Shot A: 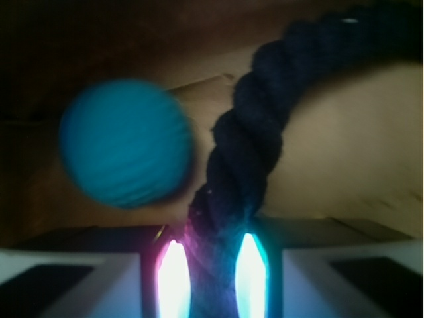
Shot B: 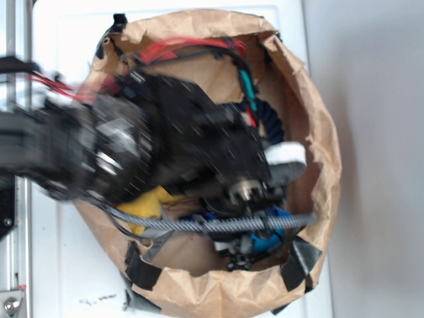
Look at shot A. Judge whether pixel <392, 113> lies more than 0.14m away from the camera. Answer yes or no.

no

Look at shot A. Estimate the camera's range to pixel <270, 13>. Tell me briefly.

0.074m or so.

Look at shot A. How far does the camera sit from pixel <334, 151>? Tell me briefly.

0.072m, roughly.

